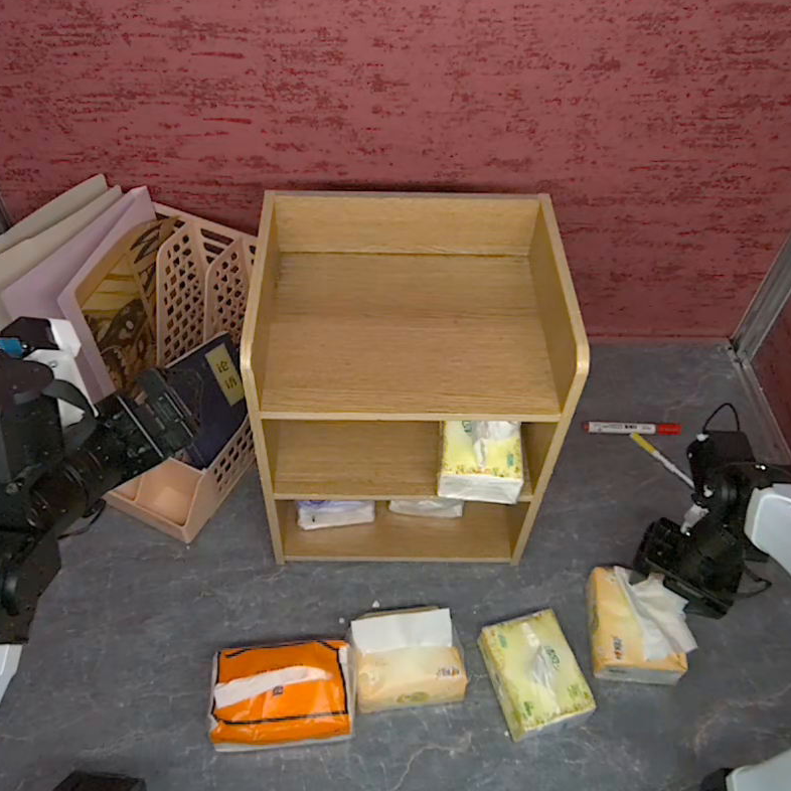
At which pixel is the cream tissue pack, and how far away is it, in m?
(410, 658), 0.838 m
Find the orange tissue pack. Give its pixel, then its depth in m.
(290, 691), 0.790 m
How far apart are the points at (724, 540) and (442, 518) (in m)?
0.362
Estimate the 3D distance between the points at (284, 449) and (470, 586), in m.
0.309
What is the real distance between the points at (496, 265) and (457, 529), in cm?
35.7
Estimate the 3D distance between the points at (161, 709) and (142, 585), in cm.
16.4
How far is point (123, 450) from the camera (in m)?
0.565
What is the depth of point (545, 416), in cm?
72.5
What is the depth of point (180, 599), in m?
0.944
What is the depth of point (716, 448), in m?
0.754
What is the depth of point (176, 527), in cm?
96.1
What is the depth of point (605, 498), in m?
1.043
